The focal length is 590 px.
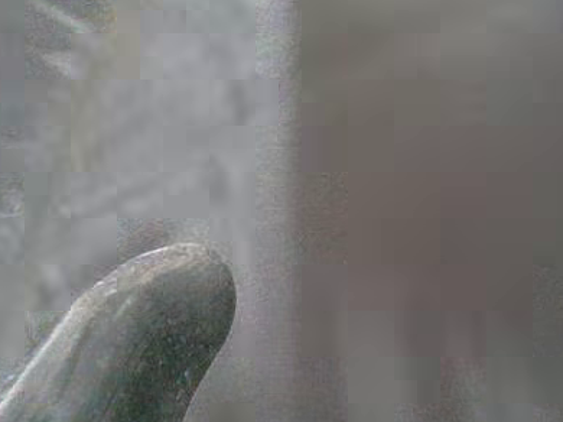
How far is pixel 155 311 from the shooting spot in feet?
0.248

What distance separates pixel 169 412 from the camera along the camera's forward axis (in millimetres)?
78

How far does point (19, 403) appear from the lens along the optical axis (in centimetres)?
6.1

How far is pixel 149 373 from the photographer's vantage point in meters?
0.072

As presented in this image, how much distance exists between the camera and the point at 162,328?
75 mm

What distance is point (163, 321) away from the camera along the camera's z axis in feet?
0.250
